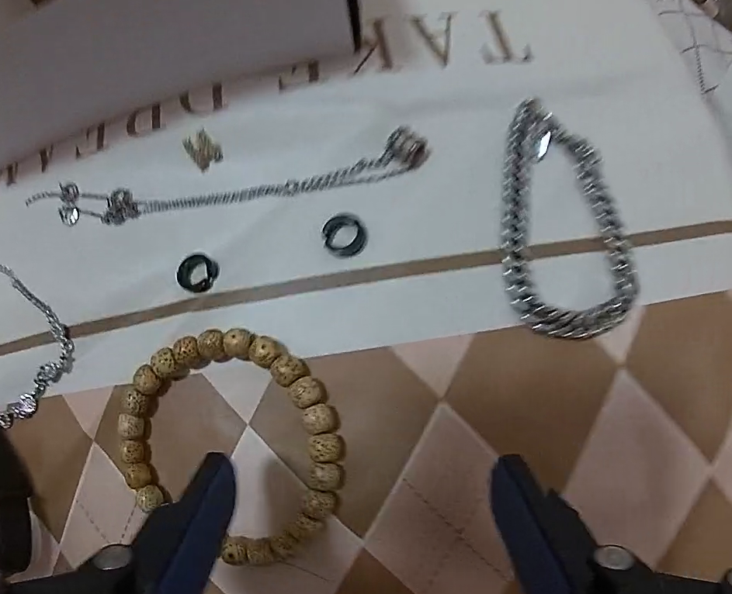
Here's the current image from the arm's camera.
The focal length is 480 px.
The vector from the surface at column 508, row 34 to the surface at column 716, row 463 has a length of 18 centimeters.
distance from the surface at column 334, row 561 to the surface at column 410, row 49 is roughly 18 centimeters
In this image, the depth of the surface at column 59, row 459 is roughly 15 centimeters.
